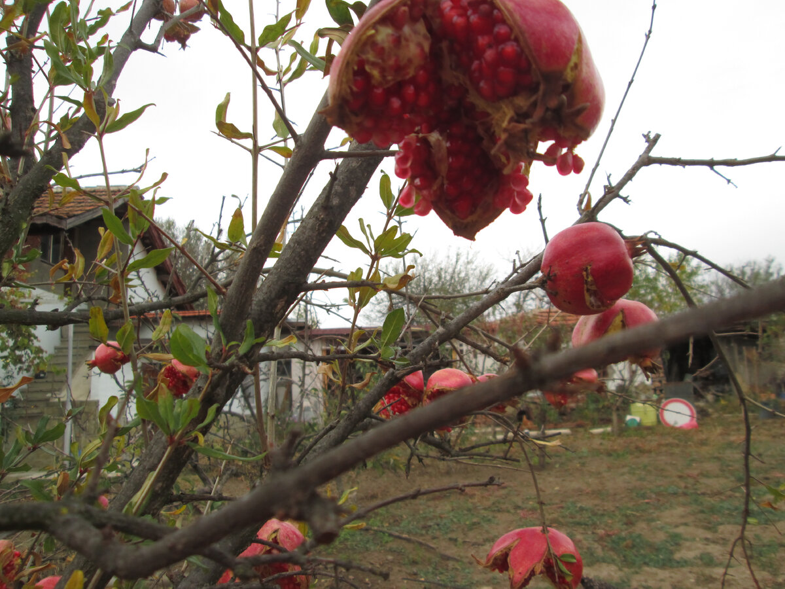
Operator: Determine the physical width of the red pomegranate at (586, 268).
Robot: 80 mm
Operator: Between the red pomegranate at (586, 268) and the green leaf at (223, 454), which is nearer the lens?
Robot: the green leaf
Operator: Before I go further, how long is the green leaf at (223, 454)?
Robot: 53 mm
